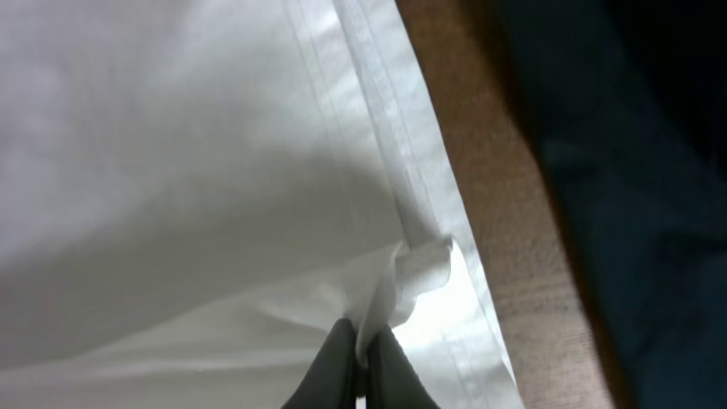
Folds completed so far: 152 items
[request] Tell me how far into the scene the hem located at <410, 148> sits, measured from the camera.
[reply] about 0.14 m
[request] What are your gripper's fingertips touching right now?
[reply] A pale, whitish piece of fabric
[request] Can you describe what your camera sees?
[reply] A pale fabric with a stitched edge lies on a brown surface, with dark gripper tips at a raised fold of it and a dark bluish fabric off to the right.
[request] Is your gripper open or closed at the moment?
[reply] It looks closed, with its tips together.
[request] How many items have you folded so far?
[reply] 152 items
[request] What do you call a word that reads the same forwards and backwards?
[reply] A palindrome
